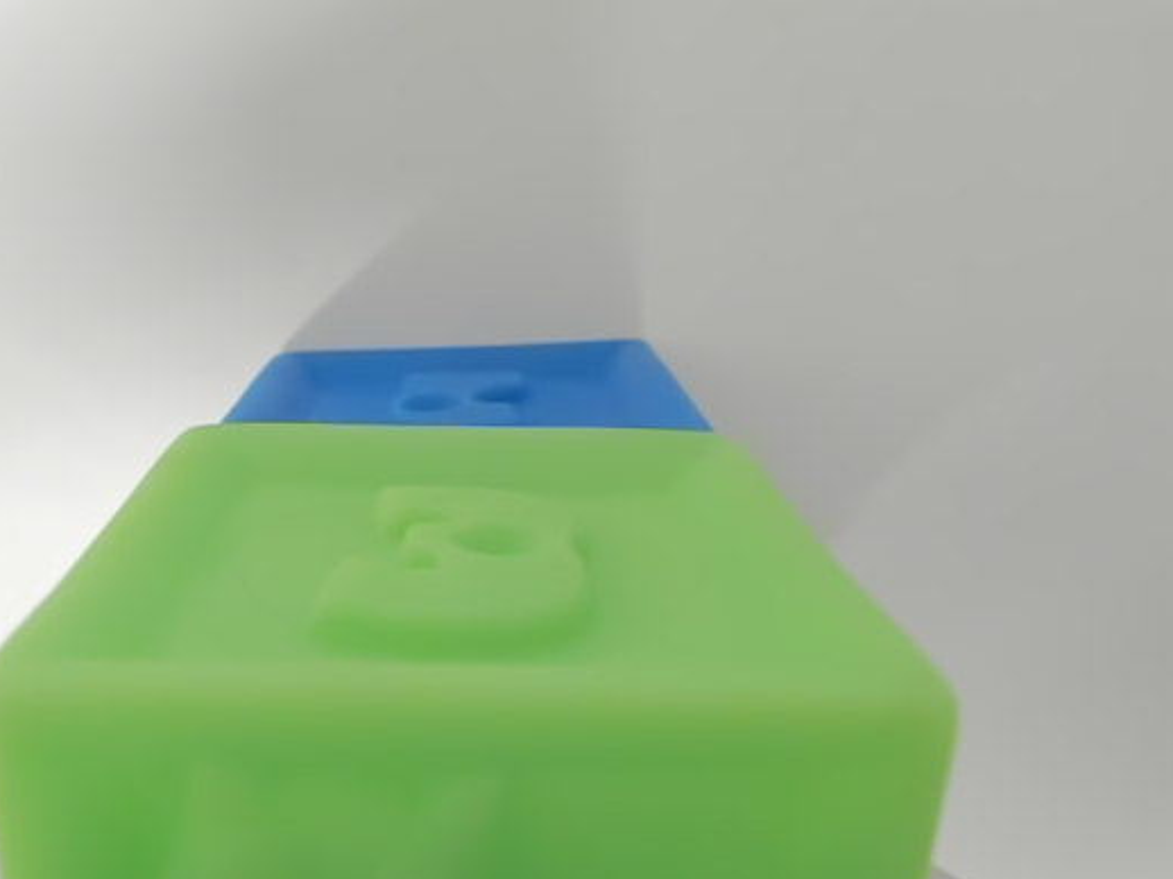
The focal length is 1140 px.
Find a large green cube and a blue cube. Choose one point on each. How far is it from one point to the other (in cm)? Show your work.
Large green cube: pixel (392, 721), depth: about 7.0 cm
Blue cube: pixel (612, 381), depth: about 15.3 cm
Gap in the image plane: about 3.6 cm
Depth gap = 15.3 - 7.0 = 8.3 cm
Distance = sqrt(gap in the image plane^2 + depth gap^2) = sqrt(3.6^2 + 8.3^2) = 9.0 cm
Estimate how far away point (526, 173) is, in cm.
15.7
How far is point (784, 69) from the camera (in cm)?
15.3
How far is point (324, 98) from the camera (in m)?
0.154
